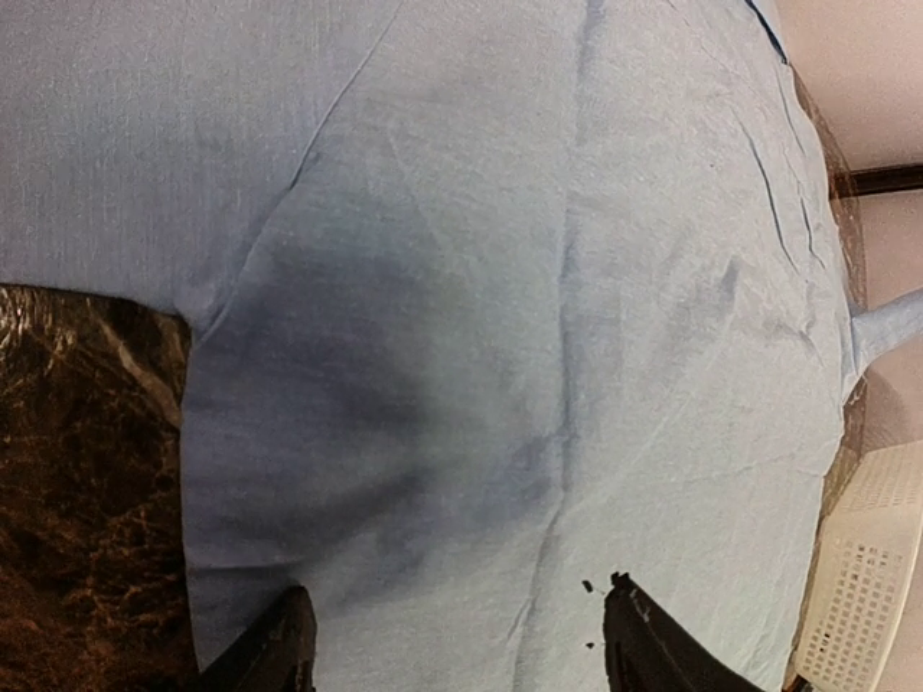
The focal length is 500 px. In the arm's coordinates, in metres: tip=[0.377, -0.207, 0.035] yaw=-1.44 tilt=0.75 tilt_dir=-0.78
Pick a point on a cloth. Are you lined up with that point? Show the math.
Cloth: pixel (498, 260)
Where the gripper would land if lowered vertically: (414, 579)
Gap right in the image ≈ 0.024 m
Gap up in the image ≈ 0.076 m
Image right, in the arm's axes = (cos(yaw), sin(yaw)) = (cos(-1.44), sin(-1.44)) = (0.130, -0.991)
Image up, in the arm's axes = (-sin(yaw), cos(yaw)) = (0.991, 0.130)
Move = gap right · image right + gap up · image up = 0.024 · (0.130, -0.991) + 0.076 · (0.991, 0.130) = (0.078, -0.014) m
Goal = tip + move = (0.377, -0.207) + (0.078, -0.014) = (0.455, -0.221) m
Distance to move = √(0.078² + (-0.014)²) = 0.079 m
Lined up (within 0.02 m)? 0.079 ≥ 0.02, so no
